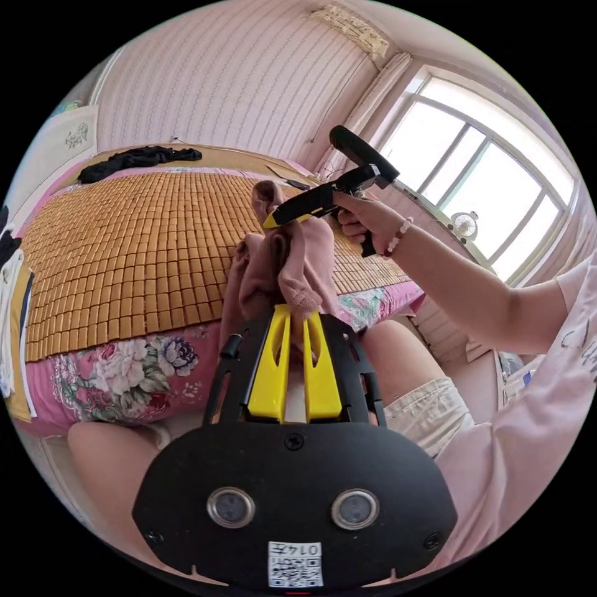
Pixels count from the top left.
<question>From the camera's point of view, is the spot at x=249, y=189 more than 2000 millimetres away? (Y/N)</question>
<answer>N</answer>
<question>Which is nearer in depth, the spot at x=400, y=164 or the spot at x=423, y=388?</question>
<answer>The spot at x=423, y=388</answer>
<question>Is the spot at x=431, y=309 or the spot at x=214, y=261 the nearer one?</question>
<answer>The spot at x=214, y=261</answer>
<question>Say which is more distant from the camera: the spot at x=203, y=346 or the spot at x=291, y=459.</question>
<answer>The spot at x=203, y=346</answer>
<question>How distant is the spot at x=423, y=388 from the spot at x=214, y=261? Use millimeters. No need to be exact. Say it as you would aloud.</question>
<answer>Four hundred fifty-four millimetres</answer>
